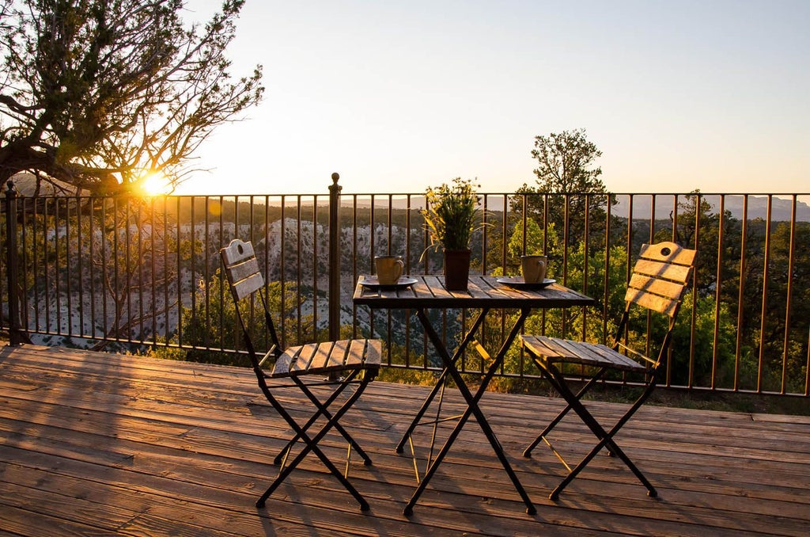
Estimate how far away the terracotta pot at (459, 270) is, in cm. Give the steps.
Edges: (457, 250), (457, 291)
Physical span ≈ 14.8 cm
Apparent span = 291 − 250 = 41 px
Focal length ≈ 560 px
Distance = focal length × physical span / apparent span = 560 × 14.8 / 41 = 202.1 cm
